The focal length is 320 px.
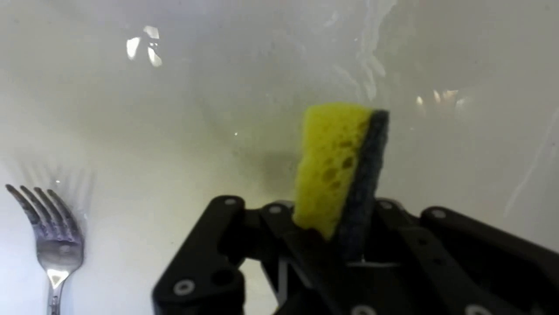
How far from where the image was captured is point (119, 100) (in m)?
0.170

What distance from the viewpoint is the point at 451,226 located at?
0.369 ft

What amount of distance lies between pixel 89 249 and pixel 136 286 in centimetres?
3.9

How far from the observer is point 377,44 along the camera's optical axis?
0.171 metres

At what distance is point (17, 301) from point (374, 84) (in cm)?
26.2

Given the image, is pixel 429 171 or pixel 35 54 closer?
pixel 35 54

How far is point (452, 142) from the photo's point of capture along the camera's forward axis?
0.633 feet

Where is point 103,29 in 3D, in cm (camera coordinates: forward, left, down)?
(15.8, 8.8, -6.3)

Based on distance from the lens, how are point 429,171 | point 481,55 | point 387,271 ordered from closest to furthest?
point 387,271, point 481,55, point 429,171

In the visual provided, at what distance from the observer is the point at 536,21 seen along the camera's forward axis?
171 millimetres

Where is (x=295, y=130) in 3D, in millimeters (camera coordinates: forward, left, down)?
(184, -8, -16)

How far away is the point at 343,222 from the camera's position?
0.109 meters

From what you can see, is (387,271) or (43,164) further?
(43,164)

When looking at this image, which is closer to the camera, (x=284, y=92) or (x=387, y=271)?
(x=387, y=271)

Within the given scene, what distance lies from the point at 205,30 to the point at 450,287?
0.150 m

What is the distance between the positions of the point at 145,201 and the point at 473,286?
0.172 m

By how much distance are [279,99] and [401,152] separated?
8.1 centimetres

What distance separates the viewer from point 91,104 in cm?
17.0

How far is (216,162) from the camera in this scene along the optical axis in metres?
0.187

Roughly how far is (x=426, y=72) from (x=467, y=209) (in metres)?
0.095

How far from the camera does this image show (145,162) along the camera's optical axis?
184 mm

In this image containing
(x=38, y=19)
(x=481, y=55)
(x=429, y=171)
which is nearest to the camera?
(x=38, y=19)

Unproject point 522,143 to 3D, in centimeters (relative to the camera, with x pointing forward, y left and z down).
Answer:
(19.5, -14.6, -1.0)
